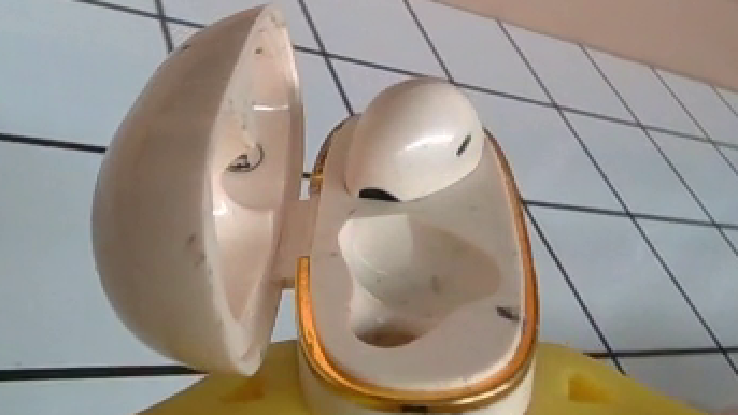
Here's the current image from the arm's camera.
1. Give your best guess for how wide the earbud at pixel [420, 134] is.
1.5 cm.
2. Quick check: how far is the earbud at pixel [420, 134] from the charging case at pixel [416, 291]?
1.8 cm.
